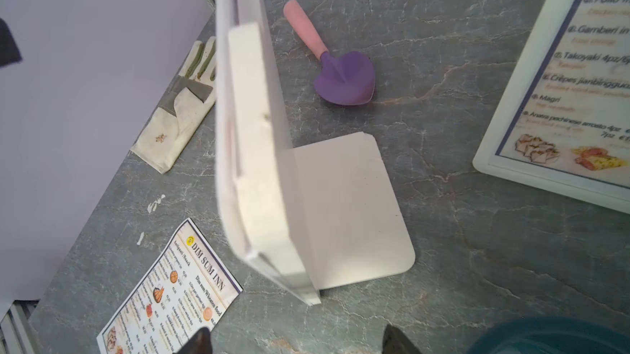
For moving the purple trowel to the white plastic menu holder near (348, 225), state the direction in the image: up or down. down
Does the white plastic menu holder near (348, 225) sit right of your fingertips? yes
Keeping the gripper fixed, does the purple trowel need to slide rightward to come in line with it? no
